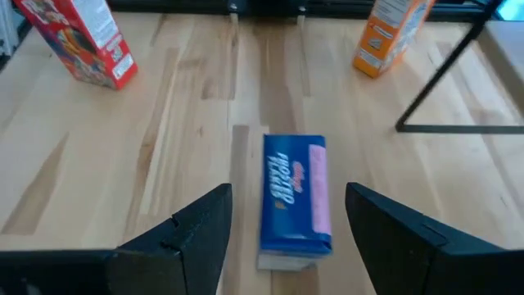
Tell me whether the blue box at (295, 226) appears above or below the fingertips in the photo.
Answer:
The blue box at (295, 226) appears below the fingertips in the photo.
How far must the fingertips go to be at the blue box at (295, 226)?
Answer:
approx 4.0 centimetres
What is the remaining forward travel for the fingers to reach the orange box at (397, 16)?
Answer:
Approx. 23.5 centimetres.
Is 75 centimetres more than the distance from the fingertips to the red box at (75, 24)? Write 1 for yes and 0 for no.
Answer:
1
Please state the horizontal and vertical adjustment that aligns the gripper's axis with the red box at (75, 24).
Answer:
To line the gripper up with the red box at (75, 24) in its own frame, it should move 20.7 centimetres left and 8.0 centimetres up.
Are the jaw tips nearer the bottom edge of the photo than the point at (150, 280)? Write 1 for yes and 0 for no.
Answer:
0.
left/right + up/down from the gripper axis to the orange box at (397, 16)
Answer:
The gripper should go 13.6 centimetres right and 9.0 centimetres up.
